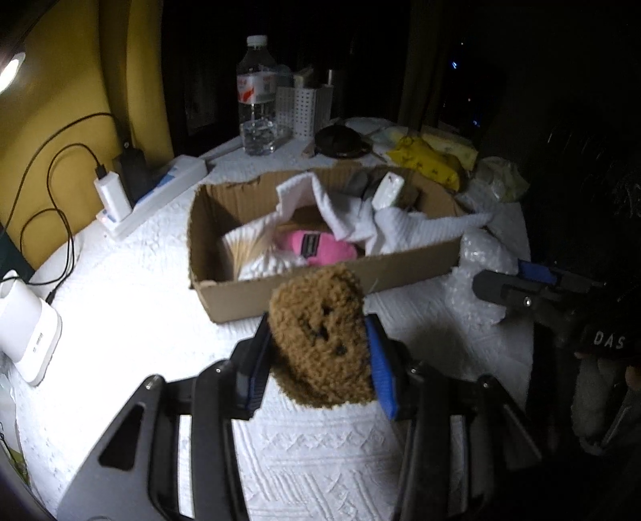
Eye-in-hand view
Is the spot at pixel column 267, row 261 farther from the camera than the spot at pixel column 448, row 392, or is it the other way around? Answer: spot at pixel column 267, row 261
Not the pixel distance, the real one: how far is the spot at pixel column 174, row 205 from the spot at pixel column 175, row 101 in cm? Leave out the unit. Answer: 21.5
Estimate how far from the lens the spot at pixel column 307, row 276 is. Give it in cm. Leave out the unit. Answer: 12.1
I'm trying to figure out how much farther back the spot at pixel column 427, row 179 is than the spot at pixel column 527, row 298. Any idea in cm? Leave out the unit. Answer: 17.5
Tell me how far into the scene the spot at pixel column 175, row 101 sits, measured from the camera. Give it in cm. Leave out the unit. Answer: 31.7
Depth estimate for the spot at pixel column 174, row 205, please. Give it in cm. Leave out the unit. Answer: 29.9
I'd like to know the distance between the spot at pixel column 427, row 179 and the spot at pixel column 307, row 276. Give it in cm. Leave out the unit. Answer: 22.9
